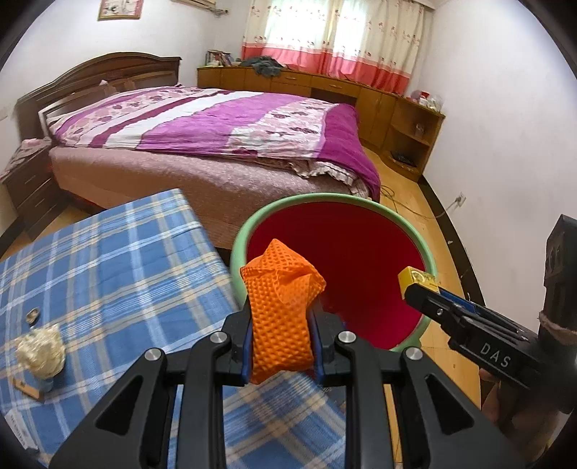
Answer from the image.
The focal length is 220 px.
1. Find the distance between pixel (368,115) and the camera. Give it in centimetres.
roughly 226.4 cm
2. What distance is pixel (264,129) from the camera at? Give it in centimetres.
roughly 66.7 cm
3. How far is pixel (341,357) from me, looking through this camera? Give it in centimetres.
roughly 7.2 cm
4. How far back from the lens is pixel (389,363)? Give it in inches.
roughly 2.6 in
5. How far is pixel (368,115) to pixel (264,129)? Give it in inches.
roughly 88.0 in
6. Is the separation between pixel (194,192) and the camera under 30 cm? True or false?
false
